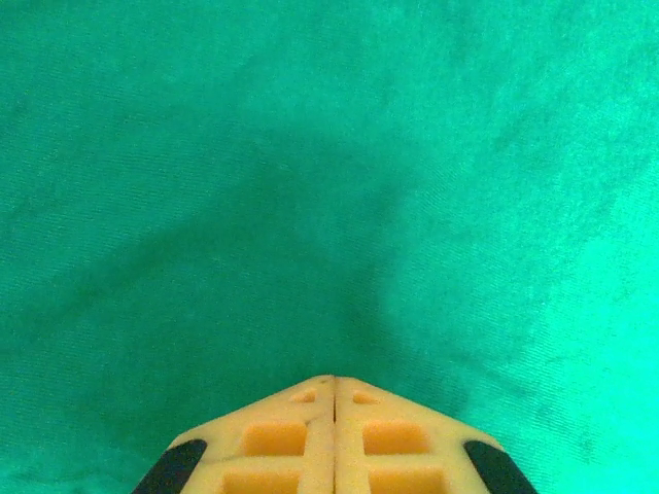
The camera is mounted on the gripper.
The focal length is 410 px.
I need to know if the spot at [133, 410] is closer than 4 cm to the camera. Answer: No
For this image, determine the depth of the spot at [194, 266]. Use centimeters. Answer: Roughly 9.5 cm.
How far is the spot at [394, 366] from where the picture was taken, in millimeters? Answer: Roughly 97 mm from the viewpoint.
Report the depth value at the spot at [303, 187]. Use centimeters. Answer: It's 9.6 cm away.
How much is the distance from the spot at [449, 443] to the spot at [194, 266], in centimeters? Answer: I get 6.5 cm.
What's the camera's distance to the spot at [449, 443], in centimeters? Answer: Approximately 6.4 cm.
